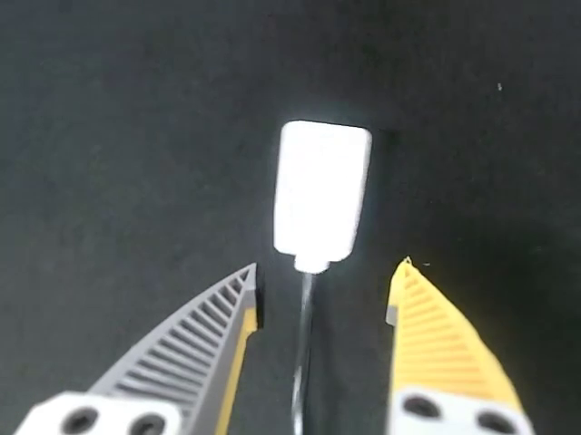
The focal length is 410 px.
the surface at x=62, y=374 camera range:
202 mm
the surface at x=122, y=116 camera range:
187 mm
the surface at x=171, y=80 camera range:
181 mm
the surface at x=535, y=159 camera range:
160 mm
the surface at x=38, y=286 camera range:
201 mm
